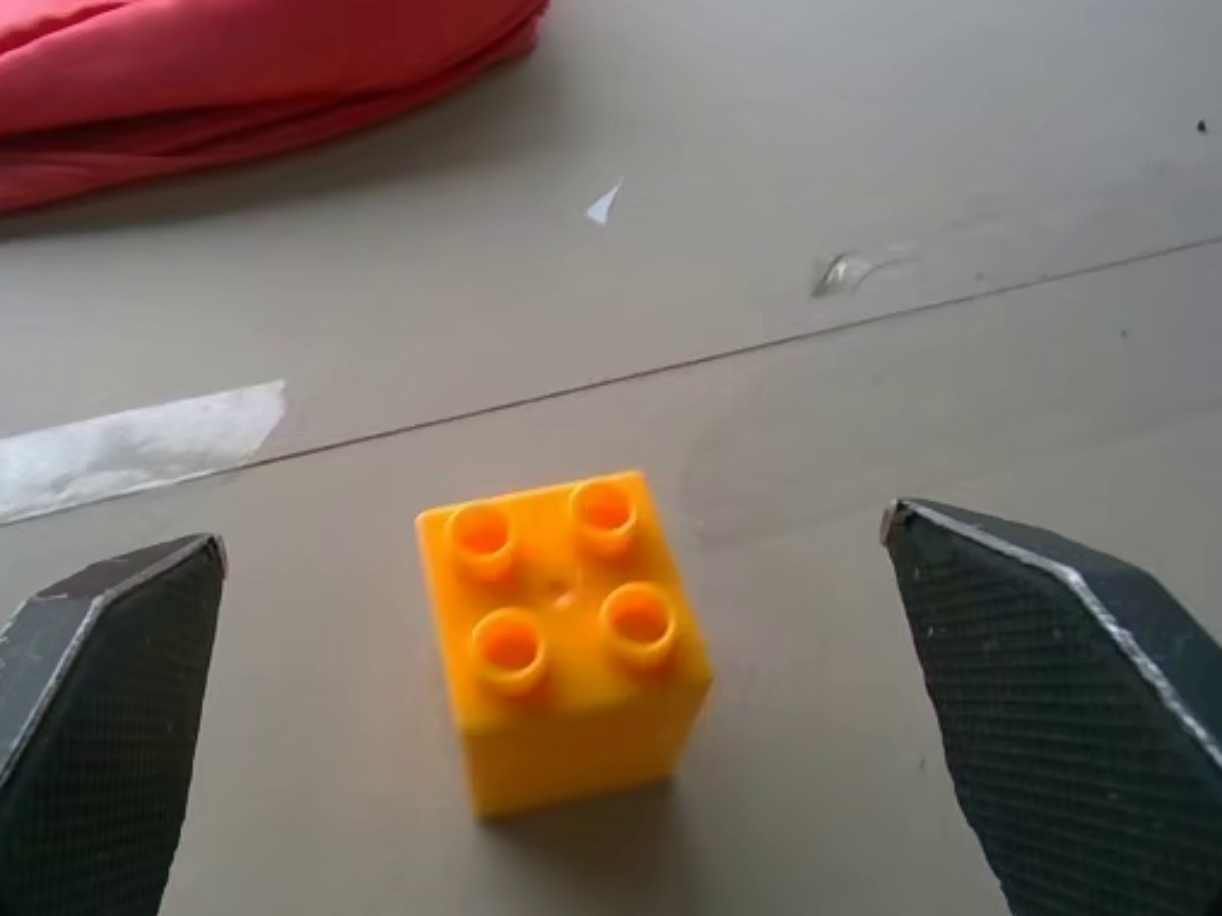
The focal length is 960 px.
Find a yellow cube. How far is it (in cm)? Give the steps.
Pixel: (560, 637)
Edges: (445, 667), (695, 615)
Apparent size = sqrt((695 - 445)^2 + (667 - 615)^2) = 255 px
Real size: about 3.2 cm
Depth = focal length * real size / apparent size = 960 * 3.2 / 255 = 12.0 cm
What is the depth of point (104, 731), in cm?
7.0
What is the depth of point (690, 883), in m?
0.136
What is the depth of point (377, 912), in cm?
13.5
